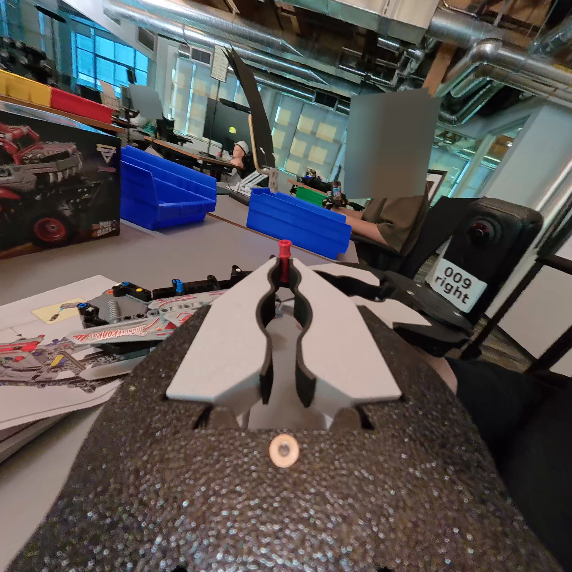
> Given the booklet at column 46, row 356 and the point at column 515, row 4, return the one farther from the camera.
The point at column 515, row 4 is farther.
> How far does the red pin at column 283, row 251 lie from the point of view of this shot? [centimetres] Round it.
Estimated at 13 cm.
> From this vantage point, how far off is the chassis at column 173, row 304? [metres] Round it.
About 0.19 m from the camera.
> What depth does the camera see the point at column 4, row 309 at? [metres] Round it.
That's 0.20 m.
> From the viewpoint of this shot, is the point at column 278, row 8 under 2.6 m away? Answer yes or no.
no
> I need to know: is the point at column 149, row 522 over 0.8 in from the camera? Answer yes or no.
yes
